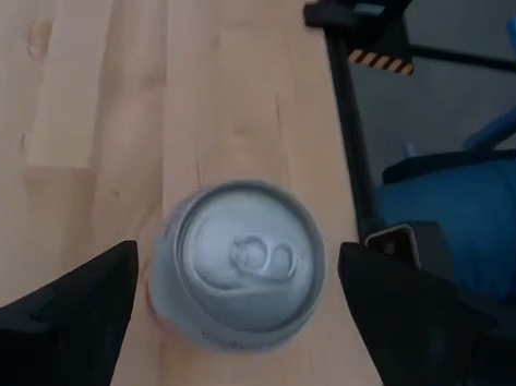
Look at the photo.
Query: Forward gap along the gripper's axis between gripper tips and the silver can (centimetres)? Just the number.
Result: 0.7
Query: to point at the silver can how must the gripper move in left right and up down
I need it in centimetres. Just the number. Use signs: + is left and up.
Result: (0.1, -1.2)
